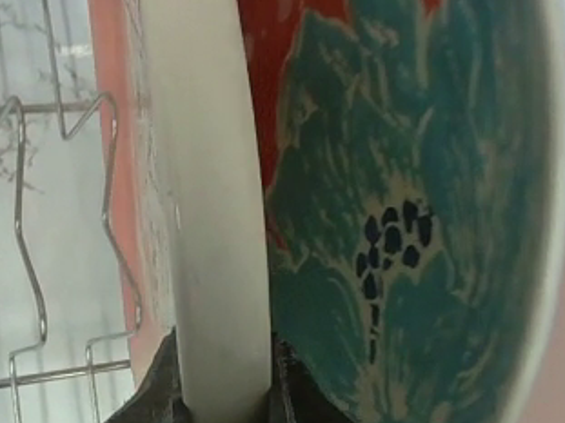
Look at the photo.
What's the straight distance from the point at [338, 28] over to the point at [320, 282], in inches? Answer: around 2.8 inches
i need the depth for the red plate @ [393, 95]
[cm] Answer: around 17.6 centimetres
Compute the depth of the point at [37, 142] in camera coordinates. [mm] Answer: around 307 millimetres
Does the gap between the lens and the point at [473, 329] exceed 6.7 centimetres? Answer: yes
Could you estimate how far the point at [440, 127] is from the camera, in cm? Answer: around 16.4 centimetres
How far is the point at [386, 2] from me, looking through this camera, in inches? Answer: around 6.8 inches
